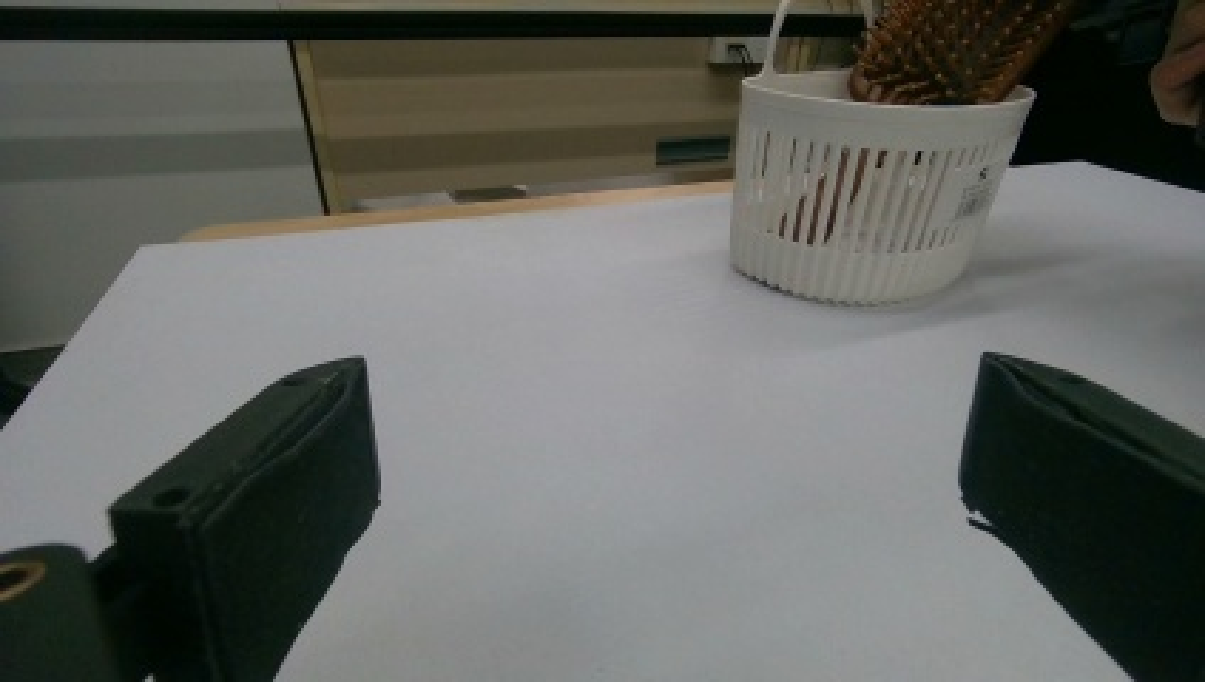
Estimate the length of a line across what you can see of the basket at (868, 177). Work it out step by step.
Physical span ≈ 13.2 cm
Edges: (741, 129), (984, 219)
Span in the image = √((984 − 741)² + (219 − 129)²) = 259 px
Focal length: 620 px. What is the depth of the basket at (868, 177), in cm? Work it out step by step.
Distance from the camera = focal length × physical span / span in the image = 620 × 13.2 / 259 = 31.6 cm
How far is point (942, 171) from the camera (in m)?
0.284
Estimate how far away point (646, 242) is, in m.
0.396
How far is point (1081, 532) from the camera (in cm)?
7.1
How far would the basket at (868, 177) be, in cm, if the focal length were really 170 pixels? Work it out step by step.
Distance from the camera = focal length × physical span / span in the image = 170 × 13.2 / 259 = 8.7 cm
